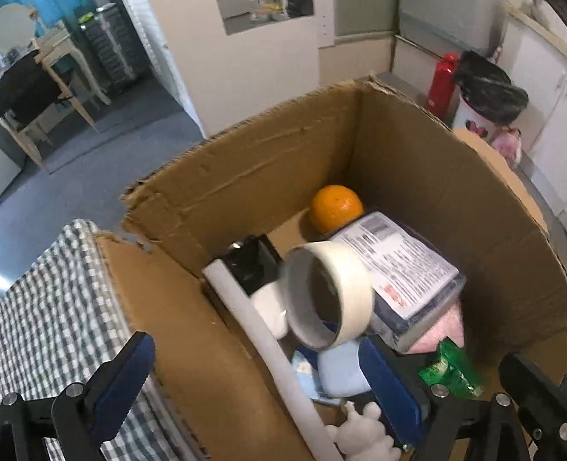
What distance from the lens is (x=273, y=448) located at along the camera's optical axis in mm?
127

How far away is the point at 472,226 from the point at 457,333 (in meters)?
0.094

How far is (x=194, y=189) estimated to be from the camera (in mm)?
182

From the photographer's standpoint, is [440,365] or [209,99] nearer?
[440,365]

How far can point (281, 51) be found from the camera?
2.915 feet

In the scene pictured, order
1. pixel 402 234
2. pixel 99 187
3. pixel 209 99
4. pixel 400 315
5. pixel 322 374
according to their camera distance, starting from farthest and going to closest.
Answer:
pixel 99 187 > pixel 209 99 > pixel 402 234 > pixel 322 374 > pixel 400 315

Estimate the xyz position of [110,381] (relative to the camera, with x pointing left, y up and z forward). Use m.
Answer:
(0.054, -0.046, 0.059)

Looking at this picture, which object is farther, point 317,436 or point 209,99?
point 209,99

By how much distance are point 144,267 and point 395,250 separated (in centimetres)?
19.3

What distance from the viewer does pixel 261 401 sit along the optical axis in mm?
176

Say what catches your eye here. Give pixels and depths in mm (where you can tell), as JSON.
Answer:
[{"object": "open cardboard box", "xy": [415, 154], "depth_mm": 204}, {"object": "white figurine", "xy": [366, 442], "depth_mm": 157}, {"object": "tape roll", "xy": [328, 295]}, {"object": "pale blue case", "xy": [341, 373], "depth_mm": 183}, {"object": "white tube", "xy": [266, 346], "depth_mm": 204}, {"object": "checked mattress", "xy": [54, 312], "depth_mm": 220}]

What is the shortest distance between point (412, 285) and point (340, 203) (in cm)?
11.0

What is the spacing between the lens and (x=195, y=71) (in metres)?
0.768

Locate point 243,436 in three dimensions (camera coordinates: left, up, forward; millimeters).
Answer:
(20, -115, 114)

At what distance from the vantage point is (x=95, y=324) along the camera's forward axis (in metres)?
0.205

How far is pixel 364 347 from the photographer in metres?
0.101

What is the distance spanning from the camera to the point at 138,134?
3.865 ft

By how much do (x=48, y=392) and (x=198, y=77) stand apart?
0.974 metres
